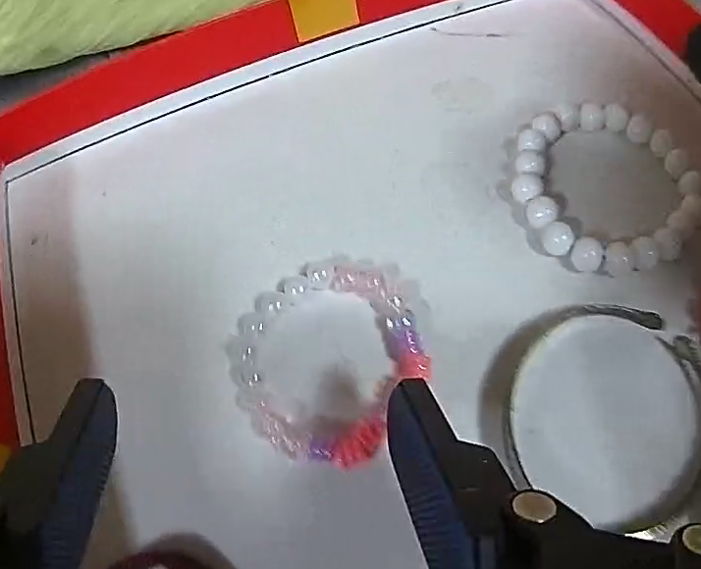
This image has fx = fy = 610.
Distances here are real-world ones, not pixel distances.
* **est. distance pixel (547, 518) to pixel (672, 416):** 8.4 cm.
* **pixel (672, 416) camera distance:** 14.1 cm.
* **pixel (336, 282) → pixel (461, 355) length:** 4.1 cm.
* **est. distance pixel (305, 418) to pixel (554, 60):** 15.3 cm.
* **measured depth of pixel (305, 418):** 15.1 cm.
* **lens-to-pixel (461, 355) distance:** 15.6 cm.
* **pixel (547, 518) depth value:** 8.0 cm.
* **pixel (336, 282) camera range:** 16.9 cm.
